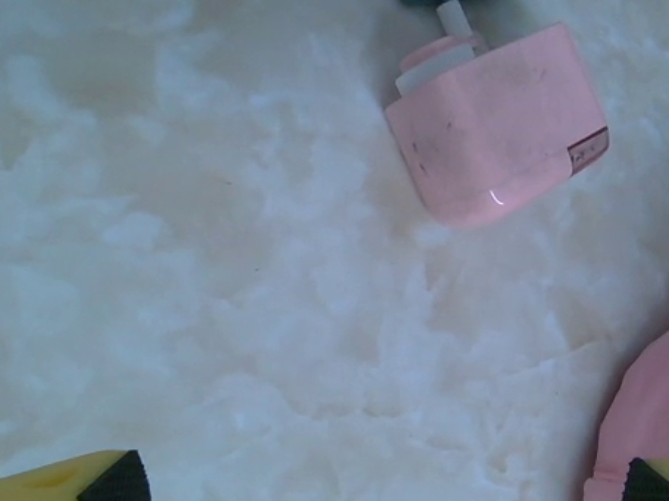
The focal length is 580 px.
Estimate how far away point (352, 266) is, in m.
0.259
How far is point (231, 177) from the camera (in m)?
0.237
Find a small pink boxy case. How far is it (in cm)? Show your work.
Location: (494, 128)
Edge pixels: (398, 143), (581, 63)
Apparent span = sqrt((581 - 398)^2 + (143 - 63)^2) = 200 px
True span: about 8.6 cm
Distance from the camera = focal length * true span / apparent span = 580 * 8.6 / 200 = 24.9 cm
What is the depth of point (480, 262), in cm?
28.9
